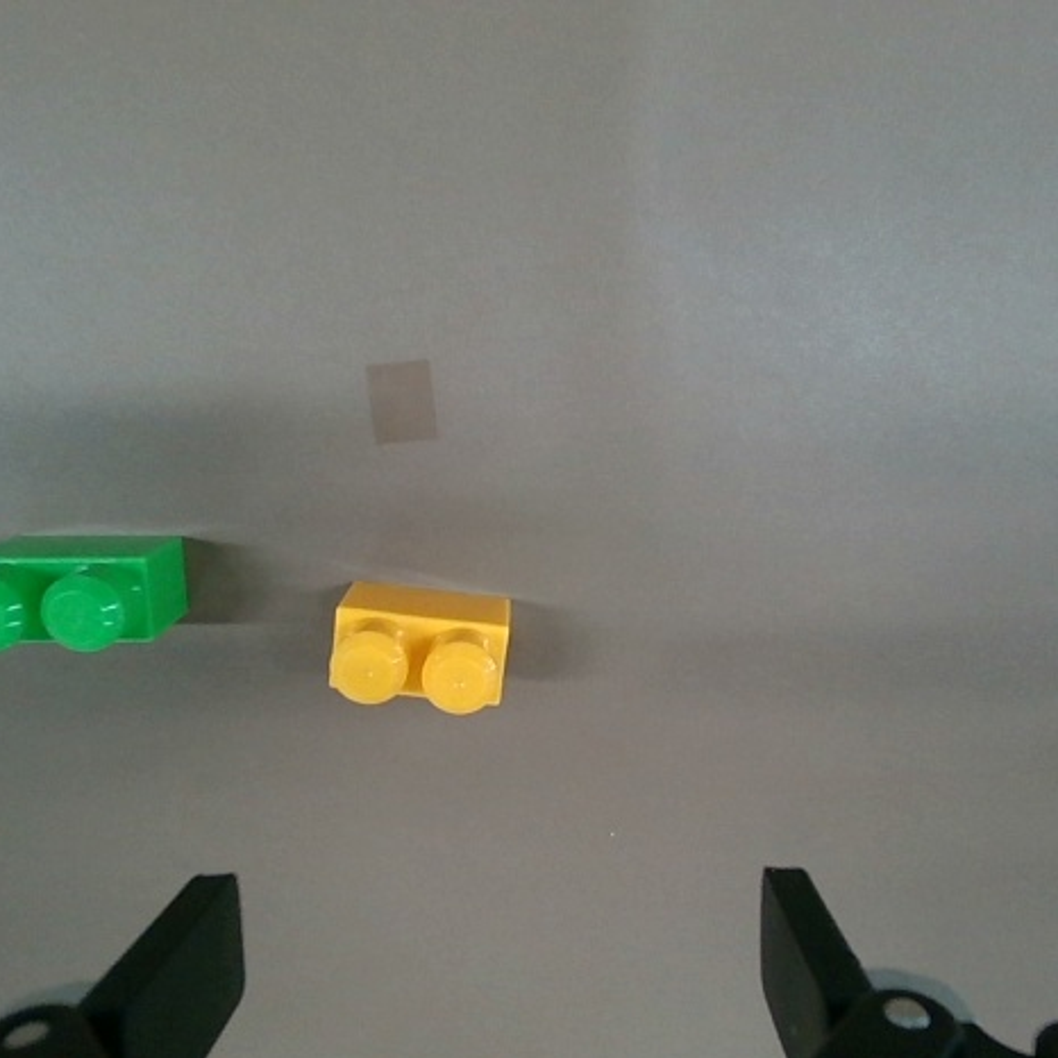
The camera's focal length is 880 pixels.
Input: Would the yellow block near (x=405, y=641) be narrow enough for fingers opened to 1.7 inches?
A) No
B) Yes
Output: A
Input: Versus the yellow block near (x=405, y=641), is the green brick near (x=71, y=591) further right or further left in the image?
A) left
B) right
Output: A
